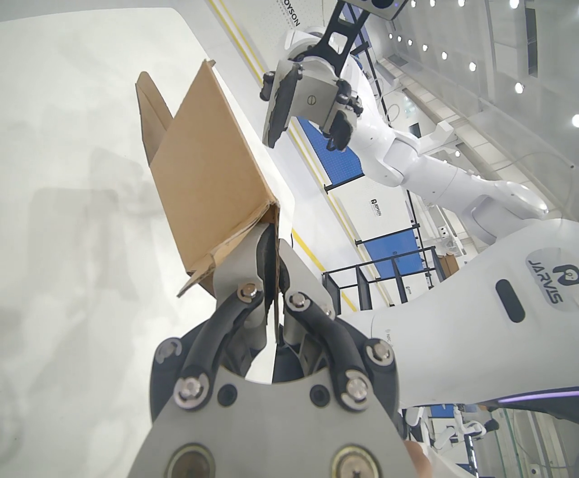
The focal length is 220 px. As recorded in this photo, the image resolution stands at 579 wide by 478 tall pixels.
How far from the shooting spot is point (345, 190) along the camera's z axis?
354.8 cm

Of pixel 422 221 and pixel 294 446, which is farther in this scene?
pixel 422 221

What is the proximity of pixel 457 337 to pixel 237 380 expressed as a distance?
45.6 cm

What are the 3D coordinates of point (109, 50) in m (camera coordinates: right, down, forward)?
(-0.243, -0.280, 0.284)

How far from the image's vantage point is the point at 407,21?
4506 millimetres

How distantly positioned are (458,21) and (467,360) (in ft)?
20.164

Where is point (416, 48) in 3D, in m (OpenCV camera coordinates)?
(3.329, -4.631, 4.743)

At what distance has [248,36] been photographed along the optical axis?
2.331 metres

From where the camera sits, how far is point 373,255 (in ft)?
13.318

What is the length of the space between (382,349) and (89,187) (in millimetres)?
306

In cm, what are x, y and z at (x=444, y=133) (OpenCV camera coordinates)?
(361.3, -234.8, 443.5)

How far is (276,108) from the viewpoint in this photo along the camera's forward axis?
0.195m

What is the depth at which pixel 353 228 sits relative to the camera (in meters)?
3.971

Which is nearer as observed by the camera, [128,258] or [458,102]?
[128,258]

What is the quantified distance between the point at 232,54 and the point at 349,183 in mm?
2327

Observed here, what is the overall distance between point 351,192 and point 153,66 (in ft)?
11.610

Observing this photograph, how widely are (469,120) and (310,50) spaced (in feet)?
20.266

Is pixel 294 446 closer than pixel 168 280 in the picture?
Yes

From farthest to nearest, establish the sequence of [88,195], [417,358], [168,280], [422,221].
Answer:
[422,221] → [417,358] → [168,280] → [88,195]

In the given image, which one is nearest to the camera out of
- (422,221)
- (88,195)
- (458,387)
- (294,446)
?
(294,446)

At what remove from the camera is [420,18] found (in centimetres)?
420.6

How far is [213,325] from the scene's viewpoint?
0.075m

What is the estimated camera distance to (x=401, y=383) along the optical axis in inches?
16.95
